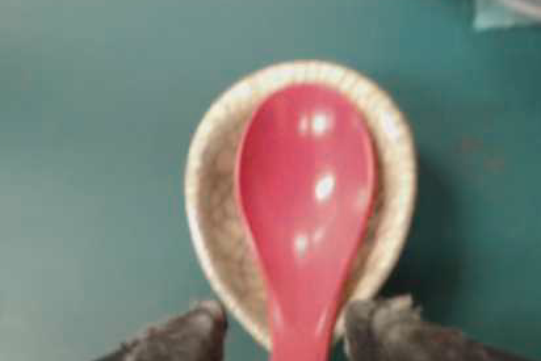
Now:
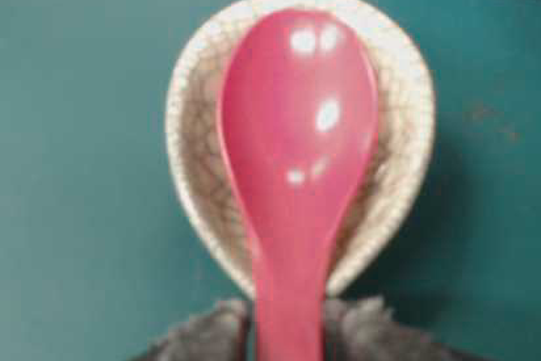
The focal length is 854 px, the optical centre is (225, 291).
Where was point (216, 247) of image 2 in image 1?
[234, 306]
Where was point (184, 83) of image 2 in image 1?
[198, 163]
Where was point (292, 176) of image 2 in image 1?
[297, 239]
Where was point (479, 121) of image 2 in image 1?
[468, 155]
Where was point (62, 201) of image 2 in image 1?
[110, 267]
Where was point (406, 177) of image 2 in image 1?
[393, 230]
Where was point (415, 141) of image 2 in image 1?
[399, 195]
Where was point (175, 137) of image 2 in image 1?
[194, 212]
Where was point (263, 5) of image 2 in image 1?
[263, 84]
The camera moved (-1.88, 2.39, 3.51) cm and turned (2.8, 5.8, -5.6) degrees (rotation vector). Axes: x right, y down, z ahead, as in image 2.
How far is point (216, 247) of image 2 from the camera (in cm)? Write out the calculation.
In image 1: (234, 306)
Lens distortion: small
Without the rotation = (234, 306) rotated by (-2.8, -5.8, 5.6) degrees = (144, 345)
Shift in y = 345 - 247 = 98 px
Pixels from centre = 345 - 291 = 54 px
Depth = (focal length × move down - pixels from centre × move ahead) / shift = (854 × 2.39 - 54 × 3.51) / 98 = (2041.06 - 189.54) / 98 = 1851.52 / 98 = 18.9 cm
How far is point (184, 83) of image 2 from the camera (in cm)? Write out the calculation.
In image 1: (198, 163)
Lens distortion: small
Without the rotation = (198, 163) rotated by (-2.8, -5.8, 5.6) degrees = (122, 198)
Shift in y = 198 - 83 = 115 px
Pixels from centre = 198 - 291 = -93 px
Depth = (focal length × move down - pixels from centre × move ahead) / shift = (854 × 2.39 - (-93) × 3.51) / 115 = (2041.06 - (-326.43)) / 115 = 2367.49 / 115 = 20.6 cm
